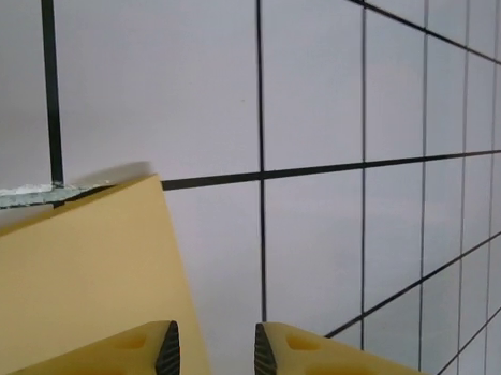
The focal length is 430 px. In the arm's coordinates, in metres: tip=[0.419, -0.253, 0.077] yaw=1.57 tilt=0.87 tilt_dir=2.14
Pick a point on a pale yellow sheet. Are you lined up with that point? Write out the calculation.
Pale yellow sheet: pixel (90, 270)
Where the gripper would land, going straight down: (77, 285)
Offset right in the image ≈ 0.005 m
Offset up in the image ≈ 0.004 m
Image right, in the arm's axes = (cos(yaw), sin(yaw)) = (cos(1.57), sin(1.57)) = (0.001, 1.000)
Image up, in the arm's axes = (-sin(yaw), cos(yaw)) = (-1.000, 0.001)
Move = offset right × image right + offset up × image up = 0.005 × (0.001, 1.000) + 0.004 × (-1.000, 0.001) = (-0.004, 0.005) m
Target = tip + move = (0.419, -0.253) + (-0.004, 0.005) = (0.415, -0.248) m
Distance to move = √((-0.004)² + 0.005²) = 0.006 m
Lined up (within 0.02 m)? 0.006 < 0.02, so yes
